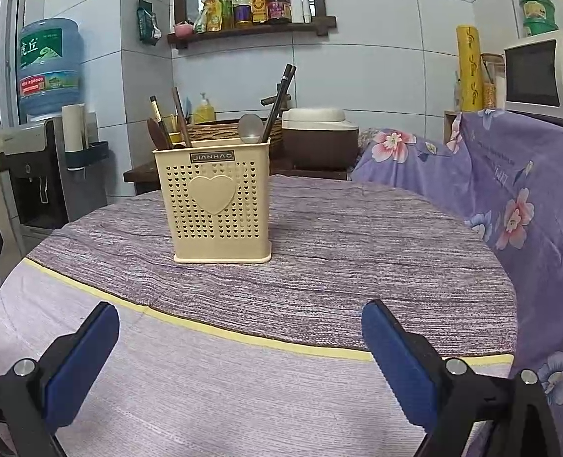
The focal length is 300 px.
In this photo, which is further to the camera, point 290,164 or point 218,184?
point 290,164

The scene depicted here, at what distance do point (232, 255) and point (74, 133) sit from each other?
0.838 m

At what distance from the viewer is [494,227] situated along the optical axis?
717 millimetres

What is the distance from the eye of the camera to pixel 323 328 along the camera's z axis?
0.276 meters

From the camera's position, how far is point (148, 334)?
26.2cm

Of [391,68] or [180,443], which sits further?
[391,68]

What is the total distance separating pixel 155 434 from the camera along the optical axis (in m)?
0.163

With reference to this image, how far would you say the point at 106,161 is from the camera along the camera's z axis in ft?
3.512

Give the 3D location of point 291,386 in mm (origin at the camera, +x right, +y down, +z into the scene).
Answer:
(11, 123, 214)

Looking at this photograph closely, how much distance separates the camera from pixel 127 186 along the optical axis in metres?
1.101

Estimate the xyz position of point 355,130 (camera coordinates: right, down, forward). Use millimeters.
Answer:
(226, -288, 856)

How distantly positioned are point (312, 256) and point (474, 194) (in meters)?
0.764

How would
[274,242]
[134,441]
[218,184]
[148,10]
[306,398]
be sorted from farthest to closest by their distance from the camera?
[148,10], [274,242], [218,184], [306,398], [134,441]

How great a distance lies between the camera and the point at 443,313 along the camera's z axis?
0.919 ft

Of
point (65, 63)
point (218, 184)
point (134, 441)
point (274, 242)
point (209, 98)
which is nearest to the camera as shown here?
point (134, 441)

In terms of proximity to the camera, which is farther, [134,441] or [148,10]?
[148,10]

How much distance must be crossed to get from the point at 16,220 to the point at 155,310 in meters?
1.153

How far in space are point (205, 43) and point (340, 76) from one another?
0.647 metres

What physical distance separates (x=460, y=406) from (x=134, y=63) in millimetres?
1310

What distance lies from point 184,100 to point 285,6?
0.660m

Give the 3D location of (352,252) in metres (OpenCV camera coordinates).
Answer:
(0.099, 0.033, 0.413)

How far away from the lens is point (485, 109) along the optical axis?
2.646ft

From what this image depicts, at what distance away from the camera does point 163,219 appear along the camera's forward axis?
1.779 feet
